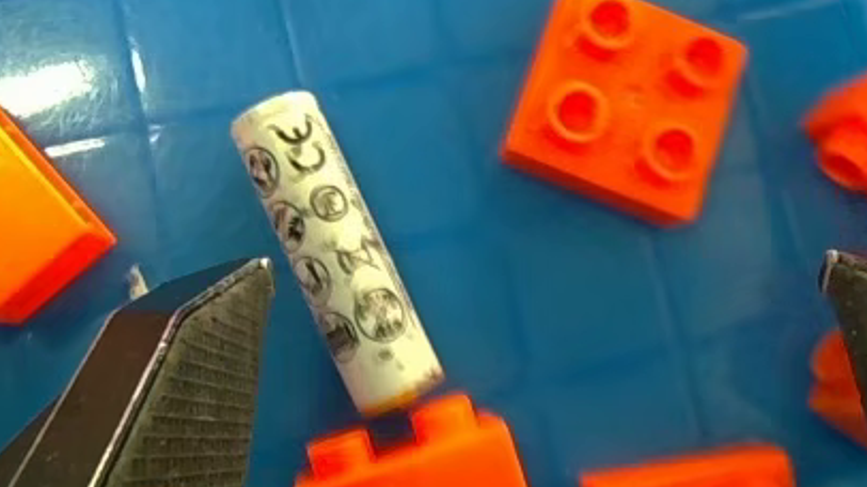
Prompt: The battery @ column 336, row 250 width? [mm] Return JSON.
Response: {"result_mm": 14}

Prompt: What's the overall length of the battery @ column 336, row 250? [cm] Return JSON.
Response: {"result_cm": 5.0}

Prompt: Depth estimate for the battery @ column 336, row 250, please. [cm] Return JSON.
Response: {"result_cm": 12.6}

